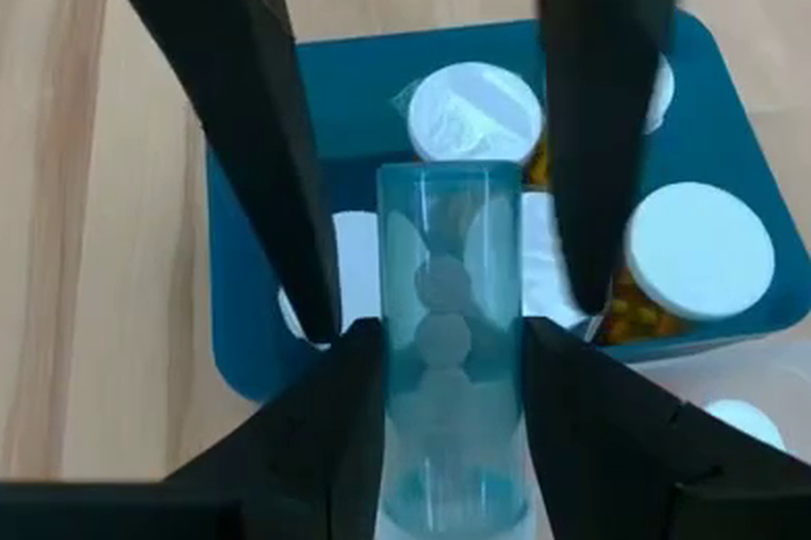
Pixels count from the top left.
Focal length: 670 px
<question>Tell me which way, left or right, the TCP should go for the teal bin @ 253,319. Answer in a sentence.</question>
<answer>Measured against the claw, the teal bin @ 253,319 lies left.</answer>
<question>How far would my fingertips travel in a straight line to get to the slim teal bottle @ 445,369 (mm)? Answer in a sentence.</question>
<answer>The Euclidean distance from the gripper fingertips to the slim teal bottle @ 445,369 is 13 millimetres.</answer>
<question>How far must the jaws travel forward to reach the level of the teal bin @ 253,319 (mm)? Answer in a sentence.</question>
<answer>The approach-axis offset between the TCP and the teal bin @ 253,319 is 86 millimetres.</answer>
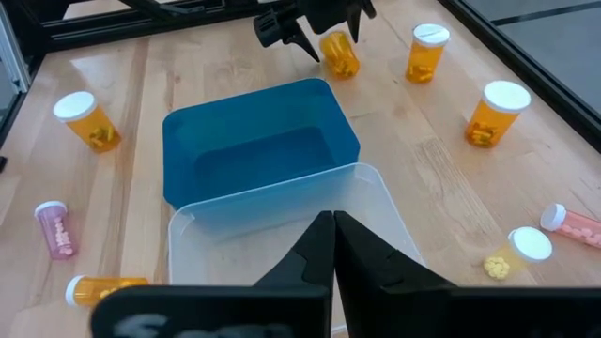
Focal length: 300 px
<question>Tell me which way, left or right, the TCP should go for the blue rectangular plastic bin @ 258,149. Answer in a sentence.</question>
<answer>Measured against the claw, the blue rectangular plastic bin @ 258,149 lies left.</answer>
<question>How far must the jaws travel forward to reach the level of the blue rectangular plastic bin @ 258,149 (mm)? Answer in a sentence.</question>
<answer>The approach-axis offset between the TCP and the blue rectangular plastic bin @ 258,149 is 267 millimetres.</answer>
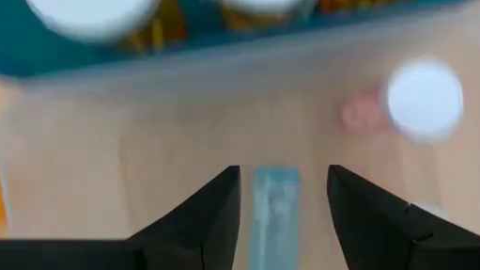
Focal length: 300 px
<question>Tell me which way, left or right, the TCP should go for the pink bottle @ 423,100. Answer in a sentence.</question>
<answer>Measured against the claw, the pink bottle @ 423,100 lies right.</answer>
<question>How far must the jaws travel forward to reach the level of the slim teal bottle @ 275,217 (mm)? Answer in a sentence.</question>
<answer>The approach-axis offset between the TCP and the slim teal bottle @ 275,217 is 39 millimetres.</answer>
